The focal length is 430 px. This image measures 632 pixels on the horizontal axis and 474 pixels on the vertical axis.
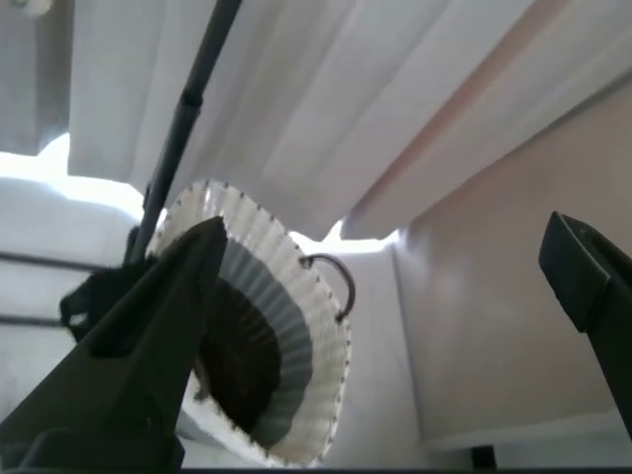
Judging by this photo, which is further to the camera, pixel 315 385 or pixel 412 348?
pixel 412 348

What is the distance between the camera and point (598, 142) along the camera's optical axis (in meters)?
0.988

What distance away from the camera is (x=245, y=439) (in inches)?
24.37

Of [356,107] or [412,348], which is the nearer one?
[356,107]

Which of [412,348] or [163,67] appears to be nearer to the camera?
[163,67]

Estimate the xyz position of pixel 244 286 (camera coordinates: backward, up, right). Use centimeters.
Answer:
(-100.5, -11.7, -16.5)

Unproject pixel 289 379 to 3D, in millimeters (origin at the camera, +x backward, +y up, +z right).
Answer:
(-934, -317, -57)

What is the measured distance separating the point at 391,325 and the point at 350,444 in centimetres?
41.4

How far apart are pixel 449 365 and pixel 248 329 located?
633 millimetres

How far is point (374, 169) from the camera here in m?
1.140

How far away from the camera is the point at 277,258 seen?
0.885 metres

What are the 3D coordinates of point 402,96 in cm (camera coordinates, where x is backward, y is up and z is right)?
(-91.8, 31.0, 19.3)

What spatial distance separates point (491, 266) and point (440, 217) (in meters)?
0.274

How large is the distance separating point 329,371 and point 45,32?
0.867 meters

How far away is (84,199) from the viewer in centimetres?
108.4

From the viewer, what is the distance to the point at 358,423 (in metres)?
1.233

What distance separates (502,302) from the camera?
114.1cm

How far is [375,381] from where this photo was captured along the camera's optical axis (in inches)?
52.15

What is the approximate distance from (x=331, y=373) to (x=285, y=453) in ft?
0.512

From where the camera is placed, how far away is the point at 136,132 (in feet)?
3.480

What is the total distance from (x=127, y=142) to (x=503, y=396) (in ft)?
3.855
